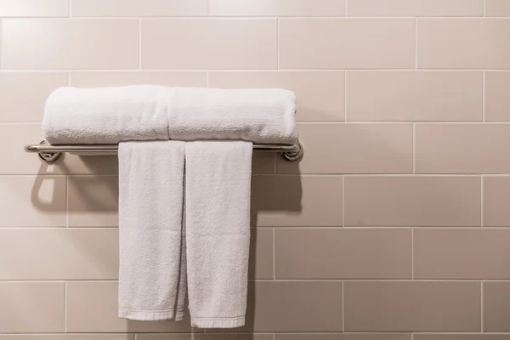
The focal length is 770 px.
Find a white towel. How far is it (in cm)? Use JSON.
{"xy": [167, 116], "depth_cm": 159.1}
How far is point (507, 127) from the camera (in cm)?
177.0
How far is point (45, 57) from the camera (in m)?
1.762
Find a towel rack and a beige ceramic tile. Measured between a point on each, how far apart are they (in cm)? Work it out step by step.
Towel rack: pixel (109, 148), depth ≈ 163.1 cm
Beige ceramic tile: pixel (412, 201), depth ≈ 176.9 cm
Difference across the image ≈ 68.3 cm
Depth difference = 176.9 - 163.1 = 13.8 cm
Total distance = √(difference across the image² + depth difference²) = √(68.3² + 13.8²) = 69.7 cm
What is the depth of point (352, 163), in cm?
176.8
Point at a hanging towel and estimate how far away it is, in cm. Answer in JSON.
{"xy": [218, 231], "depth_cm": 160.3}
